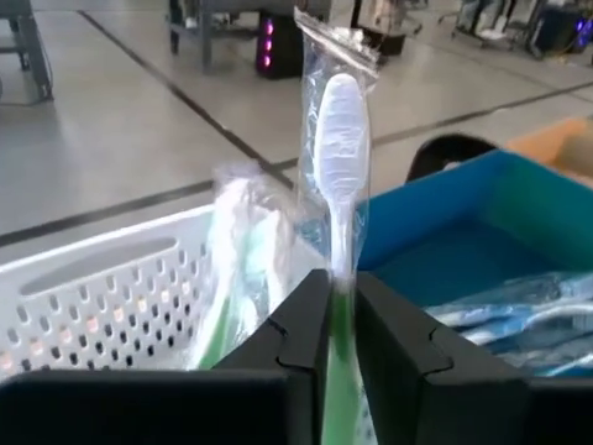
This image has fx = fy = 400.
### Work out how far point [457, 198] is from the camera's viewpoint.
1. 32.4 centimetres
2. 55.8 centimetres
1

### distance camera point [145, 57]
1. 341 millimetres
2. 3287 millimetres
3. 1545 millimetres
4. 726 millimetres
2

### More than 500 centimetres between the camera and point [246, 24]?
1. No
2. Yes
1

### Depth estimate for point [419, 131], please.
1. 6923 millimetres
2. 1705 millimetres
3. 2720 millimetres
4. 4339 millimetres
3

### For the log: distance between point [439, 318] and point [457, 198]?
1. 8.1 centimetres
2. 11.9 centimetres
2

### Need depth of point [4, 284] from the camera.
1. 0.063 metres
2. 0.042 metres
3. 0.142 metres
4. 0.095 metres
3

